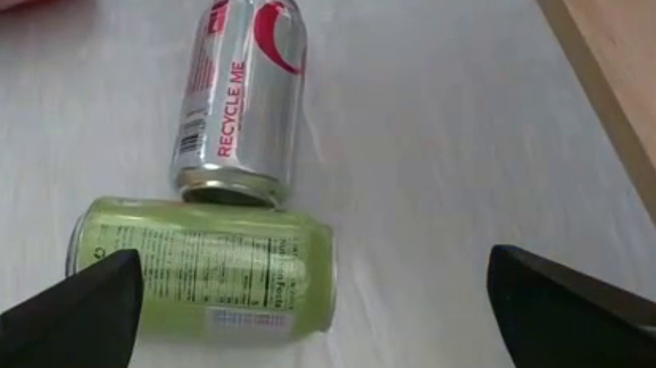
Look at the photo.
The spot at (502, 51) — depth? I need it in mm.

Close to 373 mm.

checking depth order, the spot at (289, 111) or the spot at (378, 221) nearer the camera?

the spot at (289, 111)

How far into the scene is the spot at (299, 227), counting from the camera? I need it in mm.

Depth: 239 mm.

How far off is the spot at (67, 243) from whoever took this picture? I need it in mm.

Around 275 mm.

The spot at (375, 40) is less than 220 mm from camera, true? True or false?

False.

